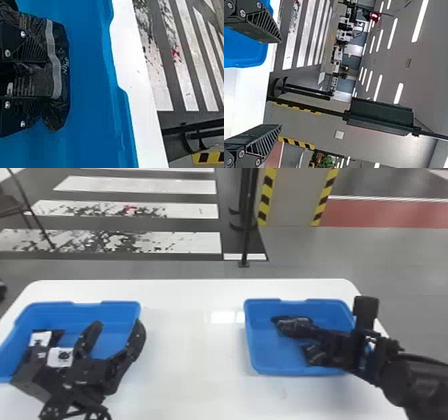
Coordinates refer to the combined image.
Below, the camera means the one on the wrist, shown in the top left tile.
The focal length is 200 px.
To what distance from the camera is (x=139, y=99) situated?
318 millimetres

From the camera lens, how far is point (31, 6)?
0.221 meters

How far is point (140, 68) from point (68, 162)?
8.21 inches

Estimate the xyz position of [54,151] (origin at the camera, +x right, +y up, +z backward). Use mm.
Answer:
(-54, -64, -190)

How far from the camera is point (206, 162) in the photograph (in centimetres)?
193.6

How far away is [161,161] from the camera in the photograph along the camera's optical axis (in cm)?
31.3

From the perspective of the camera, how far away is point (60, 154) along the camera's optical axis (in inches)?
7.55

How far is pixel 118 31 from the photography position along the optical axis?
0.335 metres

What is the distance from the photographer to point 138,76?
1.102ft

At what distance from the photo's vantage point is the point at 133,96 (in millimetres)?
310

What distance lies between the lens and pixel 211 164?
6.272 ft

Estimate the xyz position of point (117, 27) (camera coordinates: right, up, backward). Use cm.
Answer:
(1.0, 9.8, -33.8)

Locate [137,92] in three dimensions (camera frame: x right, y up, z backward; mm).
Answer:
(40, -13, -321)

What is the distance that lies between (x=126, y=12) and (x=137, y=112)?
0.632 ft
